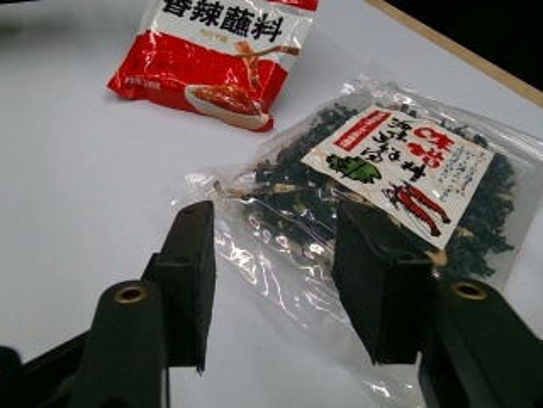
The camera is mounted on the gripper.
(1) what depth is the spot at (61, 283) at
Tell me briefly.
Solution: Roughly 199 millimeters.
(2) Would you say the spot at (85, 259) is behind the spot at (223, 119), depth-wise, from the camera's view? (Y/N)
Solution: N
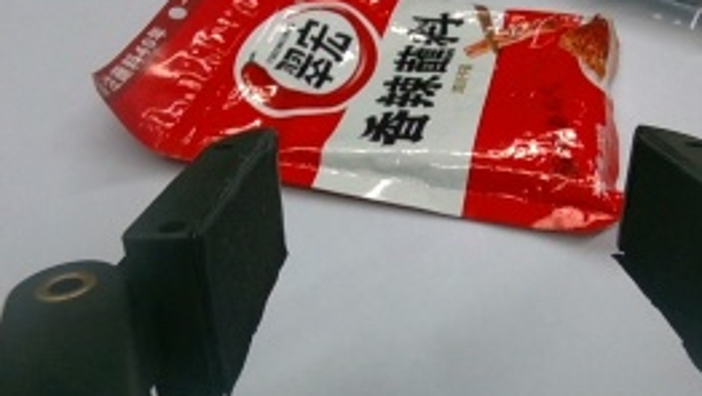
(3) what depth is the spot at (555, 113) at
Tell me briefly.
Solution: Roughly 229 millimeters.
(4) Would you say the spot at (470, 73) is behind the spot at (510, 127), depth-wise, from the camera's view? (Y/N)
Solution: Y
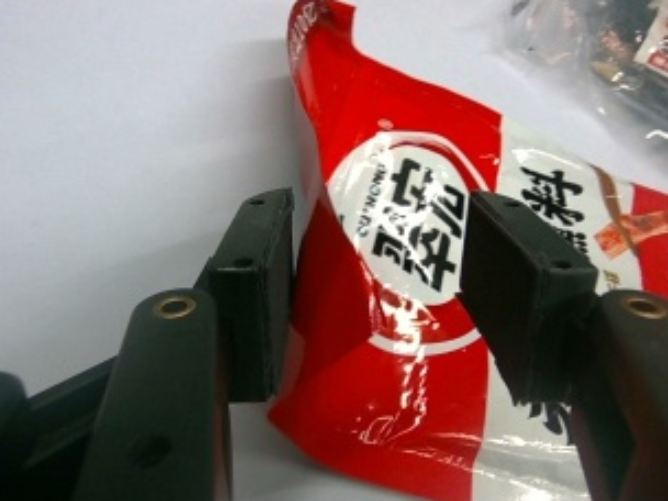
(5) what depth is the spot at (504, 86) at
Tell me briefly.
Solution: Roughly 225 millimeters.
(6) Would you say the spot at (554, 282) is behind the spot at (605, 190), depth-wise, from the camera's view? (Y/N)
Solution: N
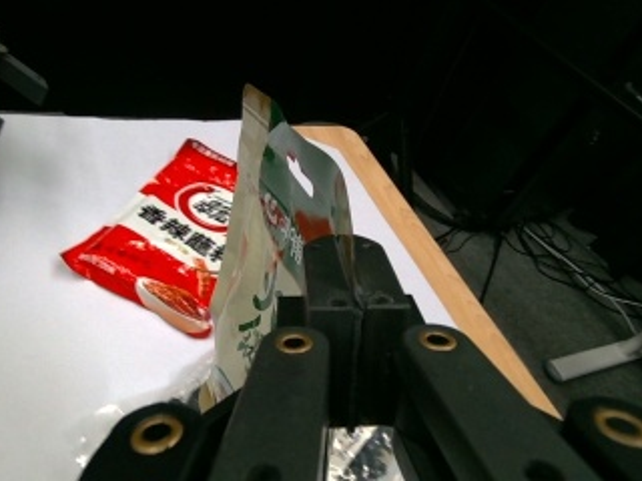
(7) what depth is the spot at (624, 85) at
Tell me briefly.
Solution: Roughly 1351 millimeters.
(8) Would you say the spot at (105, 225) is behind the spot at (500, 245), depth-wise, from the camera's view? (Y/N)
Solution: N
